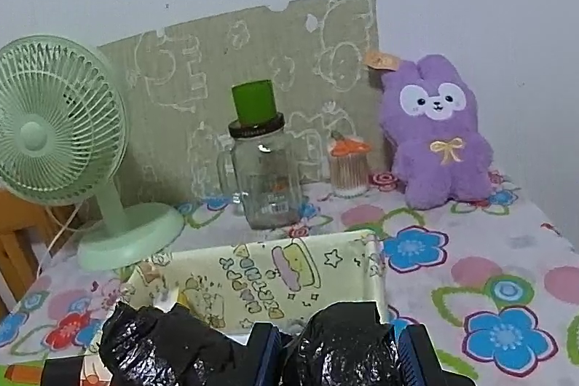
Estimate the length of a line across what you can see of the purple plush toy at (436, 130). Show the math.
Actual span ≈ 11.9 cm
Edges: (392, 142), (477, 121)
Span in pixels = √((477 - 392)² + (142 - 121)²) = 88 px
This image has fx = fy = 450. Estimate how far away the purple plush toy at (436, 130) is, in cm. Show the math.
Distance = focal length · actual span / span in pixels = 450 · 11.9 / 88 = 60.9 cm
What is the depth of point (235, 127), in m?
0.533
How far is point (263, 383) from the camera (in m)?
0.093
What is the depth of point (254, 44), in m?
0.612
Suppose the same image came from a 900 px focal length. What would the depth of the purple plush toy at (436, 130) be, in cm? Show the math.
Distance = focal length · actual span / span in pixels = 900 · 11.9 / 88 = 121.7 cm
